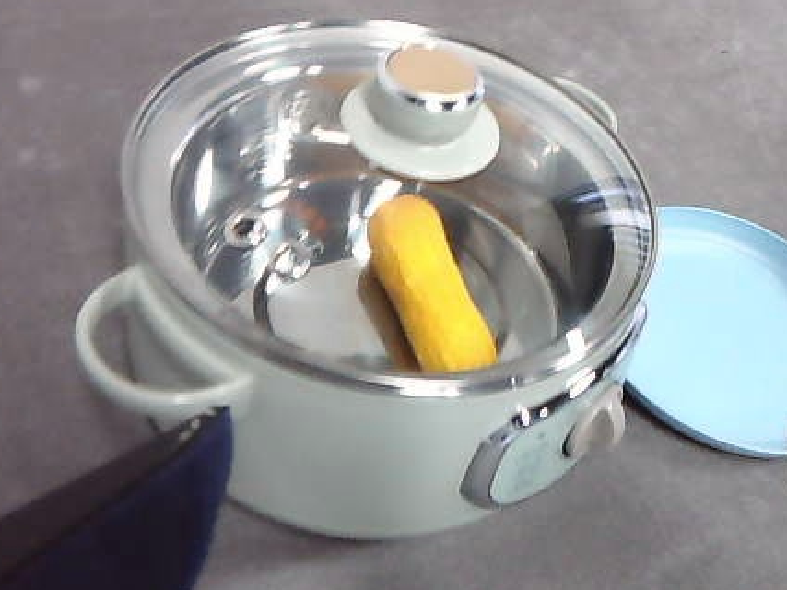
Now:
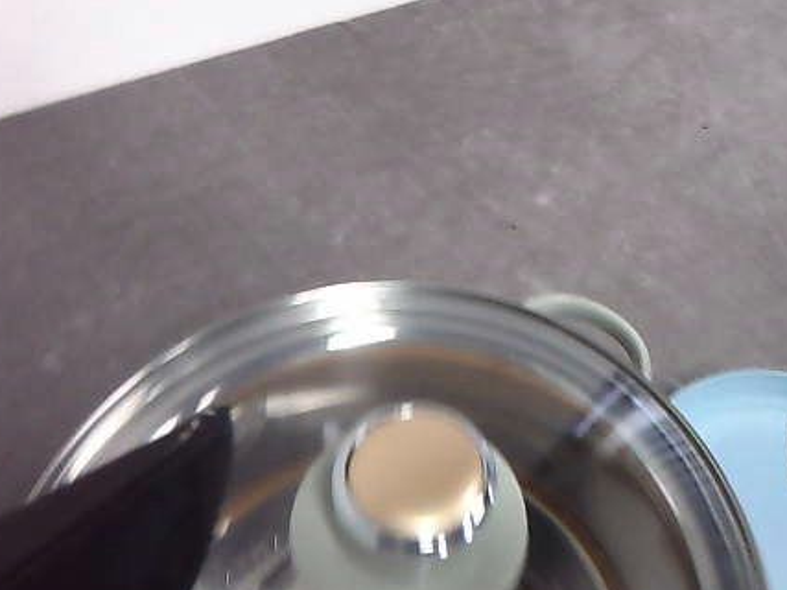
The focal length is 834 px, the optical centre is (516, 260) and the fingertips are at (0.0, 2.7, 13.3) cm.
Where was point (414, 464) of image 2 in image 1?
[433, 73]
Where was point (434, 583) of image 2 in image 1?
[427, 150]
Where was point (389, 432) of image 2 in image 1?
[420, 54]
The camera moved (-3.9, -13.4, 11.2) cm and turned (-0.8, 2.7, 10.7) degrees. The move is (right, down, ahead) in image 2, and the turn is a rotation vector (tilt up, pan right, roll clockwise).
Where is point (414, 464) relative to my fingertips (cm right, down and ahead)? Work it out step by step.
Same point in image 1: (433, 73)
Lens distortion: small
With the camera's turn undone = (433, 73) rotated by (0.8, -2.7, -10.7) degrees = (358, 82)
Parallax in y = 82 - 464 = -382 px
Pixels from centre = 82 - 260 = -178 px
Depth = (focal length × move down - pixels from centre × move ahead) / parallax = (834 × (-13.4) - (-178) × 11.2) / (-382) = (-11175.6 - (-1993.6)) / (-382) = -9182 / (-382) = 24.0 cm
Right of the camera = (x - centre x) × depth / focal length = (414 - 516) × 24.0 / 834 = -2.9 cm
Down from the camera = (y - centre y) × depth / focal length = (464 - 260) × 24.0 / 834 = 5.9 cm
From the fingertips = (right, down, depth) - fingertips = (-2.9, 5.9, 24.0) - (0.0, 2.7, 13.3) = (-2.9, 3.2, 10.7) cm
Between the fingers? no
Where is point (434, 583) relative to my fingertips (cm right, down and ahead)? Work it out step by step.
Same point in image 1: (427, 150)
Lens distortion: small
With the camera's turn undone = (427, 150) rotated by (0.8, -2.7, -10.7) degrees = (367, 160)
Parallax in y = 160 - 583 = -423 px
Pixels from centre = 160 - 260 = -100 px
Depth = (focal length × move down - pixels from centre × move ahead) / parallax = (834 × (-13.4) - (-100) × 11.2) / (-423) = (-11175.6 - (-1120)) / (-423) = -10055.6 / (-423) = 23.8 cm
Right of the camera = (x - centre x) × depth / focal length = (434 - 516) × 23.8 / 834 = -2.3 cm
Down from the camera = (y - centre y) × depth / focal length = (583 - 260) × 23.8 / 834 = 9.2 cm
From the fingertips = (right, down, depth) - fingertips = (-2.3, 9.2, 23.8) - (0.0, 2.7, 13.3) = (-2.3, 6.5, 10.5) cm
Between the fingers? no
